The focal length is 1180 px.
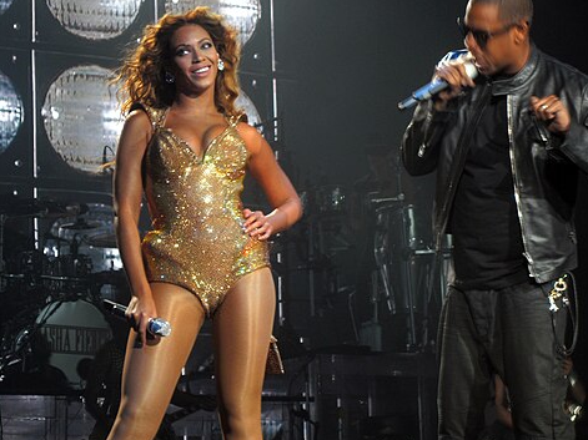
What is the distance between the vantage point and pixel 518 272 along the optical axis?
314 centimetres

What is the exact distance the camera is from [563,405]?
10.1ft

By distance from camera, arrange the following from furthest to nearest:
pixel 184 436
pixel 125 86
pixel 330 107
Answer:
pixel 330 107 → pixel 184 436 → pixel 125 86

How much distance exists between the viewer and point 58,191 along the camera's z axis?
10.1 metres

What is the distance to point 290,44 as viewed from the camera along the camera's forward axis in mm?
11042

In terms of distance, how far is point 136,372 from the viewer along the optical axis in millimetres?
3340

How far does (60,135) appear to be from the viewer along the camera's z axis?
1007 centimetres

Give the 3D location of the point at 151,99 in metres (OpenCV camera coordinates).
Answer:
(-0.44, -0.38, 3.68)

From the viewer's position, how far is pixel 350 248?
9.78 m

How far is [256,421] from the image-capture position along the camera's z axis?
3.48m

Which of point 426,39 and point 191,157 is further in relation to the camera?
point 426,39

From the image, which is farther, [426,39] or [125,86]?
[426,39]

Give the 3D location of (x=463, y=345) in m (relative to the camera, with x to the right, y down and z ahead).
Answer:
(0.47, 0.35, 3.23)

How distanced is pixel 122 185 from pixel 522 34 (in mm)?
1244

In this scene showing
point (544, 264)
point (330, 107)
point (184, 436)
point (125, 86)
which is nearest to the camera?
point (544, 264)

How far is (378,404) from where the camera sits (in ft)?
25.9

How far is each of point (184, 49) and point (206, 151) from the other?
0.34 m

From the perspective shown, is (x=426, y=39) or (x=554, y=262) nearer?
(x=554, y=262)

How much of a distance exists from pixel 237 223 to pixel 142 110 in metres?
0.46

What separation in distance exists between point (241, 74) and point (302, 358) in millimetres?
4031

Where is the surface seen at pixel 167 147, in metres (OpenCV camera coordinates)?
(-0.38, -0.22, 3.53)

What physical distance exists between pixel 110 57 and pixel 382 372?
418 centimetres

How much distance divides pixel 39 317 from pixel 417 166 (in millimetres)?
5437
